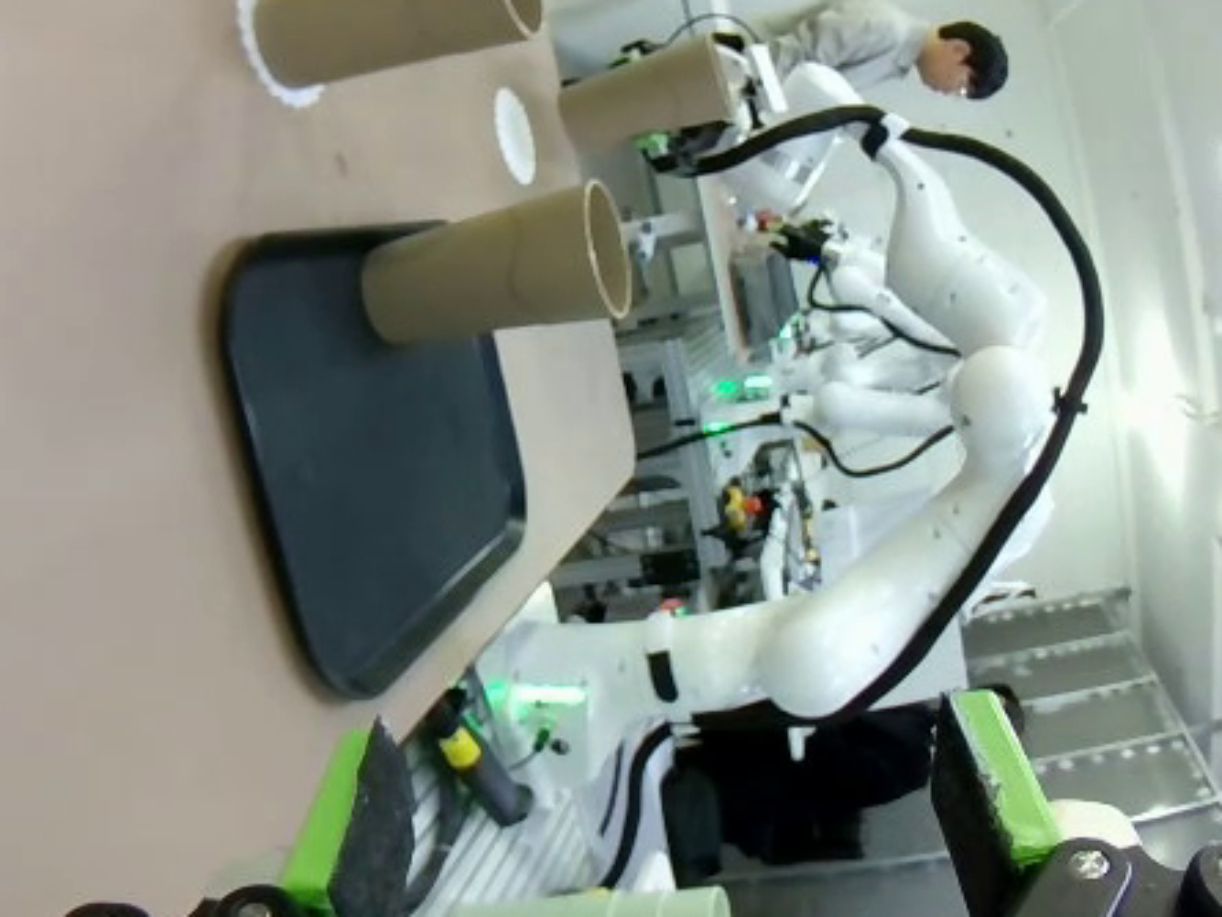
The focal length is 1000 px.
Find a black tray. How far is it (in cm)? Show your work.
Location: (380, 448)
Opposite edges: (331, 232), (426, 644)
Span in pixels = sqrt((426 - 331)**2 + (644 - 232)**2) = 423 px
True span ~ 26.3 cm
Distance = focal length * true span / span in pixels = 1000 * 26.3 / 423 = 62.2 cm
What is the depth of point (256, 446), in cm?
48.0
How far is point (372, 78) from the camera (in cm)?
69.1
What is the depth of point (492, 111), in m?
0.923
